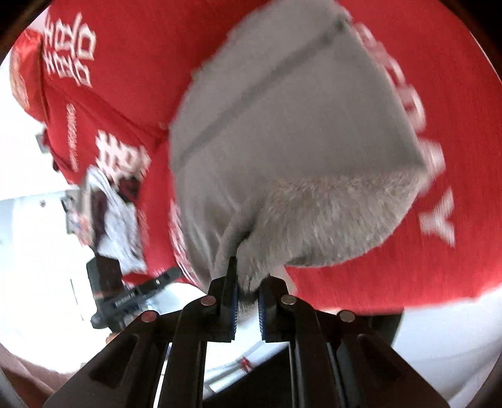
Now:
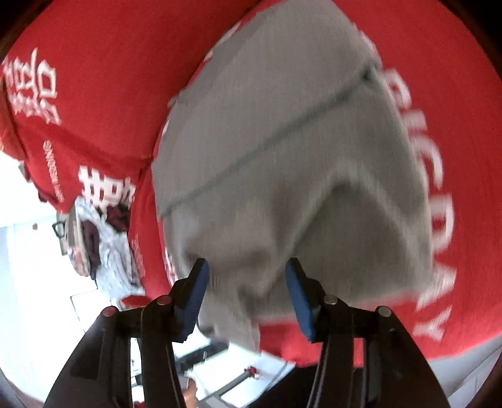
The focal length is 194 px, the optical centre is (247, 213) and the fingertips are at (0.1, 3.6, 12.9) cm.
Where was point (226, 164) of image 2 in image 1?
[238, 95]
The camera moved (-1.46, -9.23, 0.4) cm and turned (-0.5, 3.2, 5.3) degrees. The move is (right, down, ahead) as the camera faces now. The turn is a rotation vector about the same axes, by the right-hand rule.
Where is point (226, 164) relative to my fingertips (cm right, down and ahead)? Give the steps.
Match in image 1: (238, 95)
Lens distortion: too large to triangulate
Estimated depth: about 21.3 cm
Right of the camera: about -2.4 cm
Down from the camera: about -5.5 cm
From the fingertips = (right, down, depth) - fingertips = (-2.4, -5.5, 21.3) - (0.1, 3.6, 12.9) = (-2.5, -9.1, 8.4) cm
Would the fingertips close on that exact spot? no
